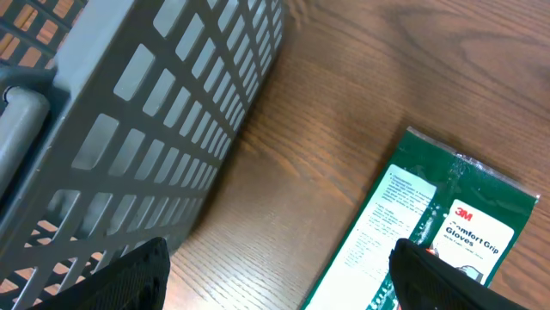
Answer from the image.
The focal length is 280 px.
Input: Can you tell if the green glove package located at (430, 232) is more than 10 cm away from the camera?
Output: Yep.
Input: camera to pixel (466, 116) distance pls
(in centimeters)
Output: Approx. 33.5 cm.
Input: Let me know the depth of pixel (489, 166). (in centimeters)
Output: Approx. 32.0 cm.
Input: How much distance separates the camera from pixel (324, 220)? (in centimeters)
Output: Approx. 33.1 cm.
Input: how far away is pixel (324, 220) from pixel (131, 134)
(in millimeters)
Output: Approx. 242 mm.
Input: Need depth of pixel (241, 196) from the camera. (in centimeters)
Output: Approx. 35.0 cm.
